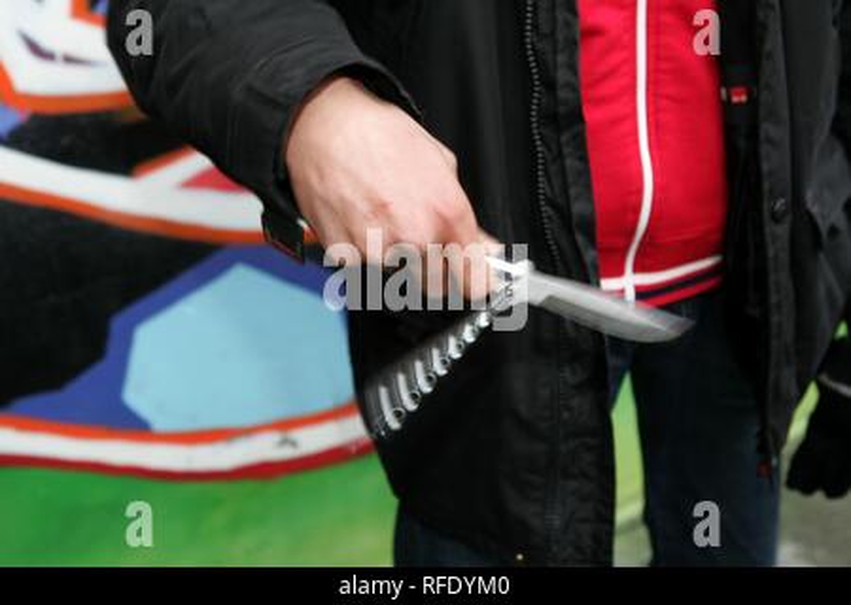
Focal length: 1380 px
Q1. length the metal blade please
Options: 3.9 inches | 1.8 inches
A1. 3.9 inches

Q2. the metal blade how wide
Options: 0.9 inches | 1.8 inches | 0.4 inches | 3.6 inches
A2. 0.9 inches

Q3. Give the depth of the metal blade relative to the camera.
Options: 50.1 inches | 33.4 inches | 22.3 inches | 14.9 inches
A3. 33.4 inches

